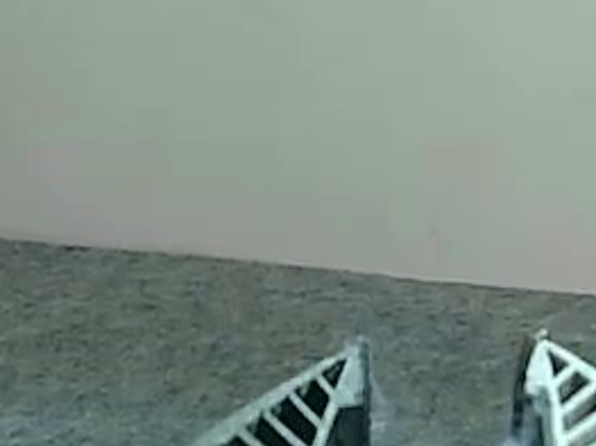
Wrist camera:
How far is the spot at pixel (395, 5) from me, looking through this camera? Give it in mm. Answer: I'd say 356 millimetres.
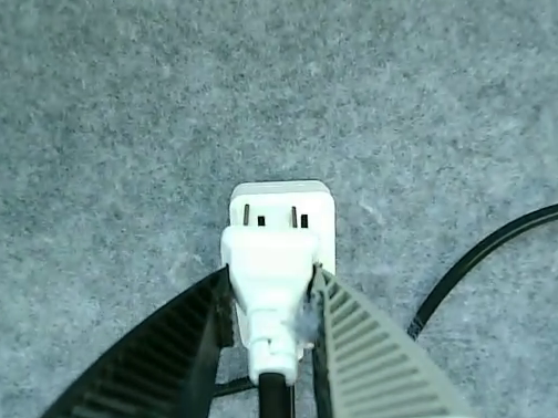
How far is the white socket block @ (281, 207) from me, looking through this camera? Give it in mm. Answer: I'd say 141 millimetres.
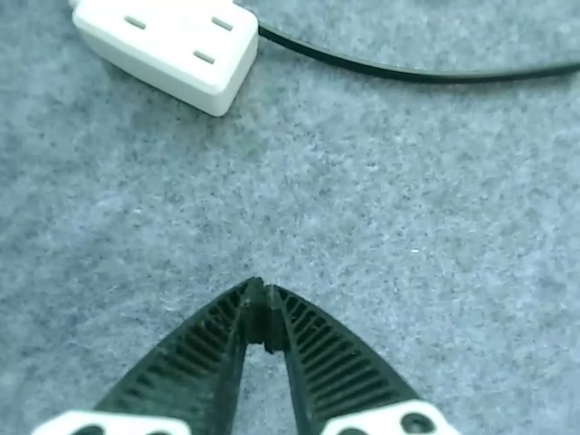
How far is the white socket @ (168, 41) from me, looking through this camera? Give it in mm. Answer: I'd say 120 millimetres.
